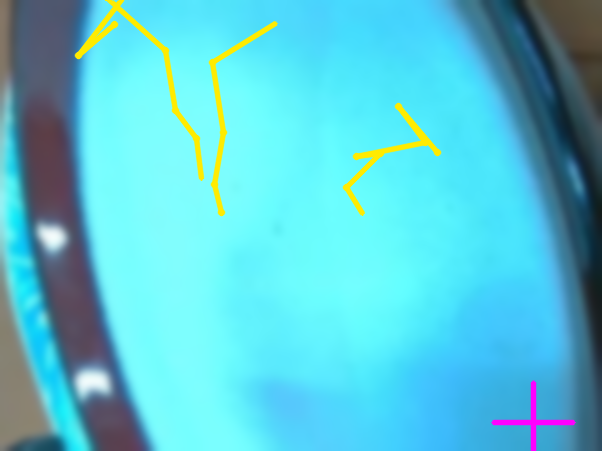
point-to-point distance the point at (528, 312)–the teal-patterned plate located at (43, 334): 16 centimeters.
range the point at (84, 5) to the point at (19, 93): 4 centimeters.
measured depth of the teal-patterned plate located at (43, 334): 24 centimeters.
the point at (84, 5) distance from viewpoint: 20 centimeters.
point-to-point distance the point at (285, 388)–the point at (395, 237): 5 centimeters.
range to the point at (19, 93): 23 centimeters.
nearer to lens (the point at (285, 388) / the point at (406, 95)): The point at (406, 95).
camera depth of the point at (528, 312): 13 centimeters.
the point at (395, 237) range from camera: 15 centimeters.
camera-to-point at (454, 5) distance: 12 centimeters.
